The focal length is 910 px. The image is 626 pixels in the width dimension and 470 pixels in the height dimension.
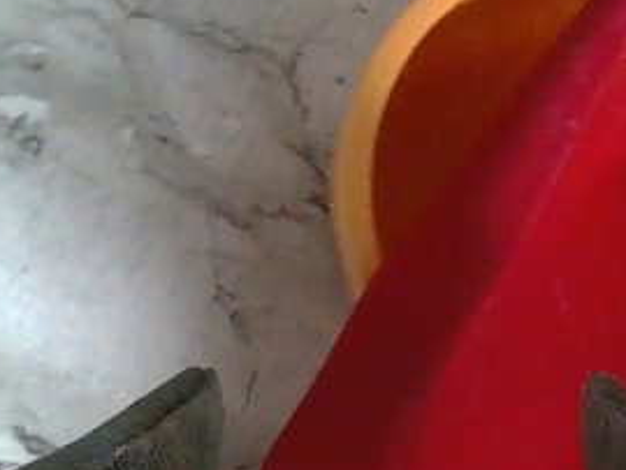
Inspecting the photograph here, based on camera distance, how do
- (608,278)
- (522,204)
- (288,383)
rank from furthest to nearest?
(288,383), (608,278), (522,204)

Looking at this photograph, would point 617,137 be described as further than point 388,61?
Yes

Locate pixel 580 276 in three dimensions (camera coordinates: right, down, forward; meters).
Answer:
(0.064, 0.010, 0.210)

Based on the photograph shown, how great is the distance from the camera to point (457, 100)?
0.626ft

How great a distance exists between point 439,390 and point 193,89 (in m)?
0.108

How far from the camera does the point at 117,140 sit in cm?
22.4

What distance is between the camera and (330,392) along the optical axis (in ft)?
0.511

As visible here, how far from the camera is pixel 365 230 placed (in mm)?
169

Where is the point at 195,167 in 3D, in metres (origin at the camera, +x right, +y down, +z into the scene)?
(-0.028, -0.016, 0.227)

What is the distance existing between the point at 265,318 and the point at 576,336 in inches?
3.06

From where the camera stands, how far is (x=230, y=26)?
0.748 feet

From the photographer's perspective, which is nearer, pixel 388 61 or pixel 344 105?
pixel 388 61

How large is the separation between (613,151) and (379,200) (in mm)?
86

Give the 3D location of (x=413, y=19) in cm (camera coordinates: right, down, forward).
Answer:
(1.9, -4.0, 16.9)

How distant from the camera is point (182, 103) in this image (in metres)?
0.226

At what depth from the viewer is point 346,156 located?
17.0cm

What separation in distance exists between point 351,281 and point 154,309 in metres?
0.072

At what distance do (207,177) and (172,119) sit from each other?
0.016 m

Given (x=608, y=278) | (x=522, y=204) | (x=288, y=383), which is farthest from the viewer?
(x=288, y=383)

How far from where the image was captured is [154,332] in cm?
22.7

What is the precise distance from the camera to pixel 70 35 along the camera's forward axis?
22.1 cm

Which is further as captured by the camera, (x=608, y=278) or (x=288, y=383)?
(x=288, y=383)

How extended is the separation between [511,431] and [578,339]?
35mm
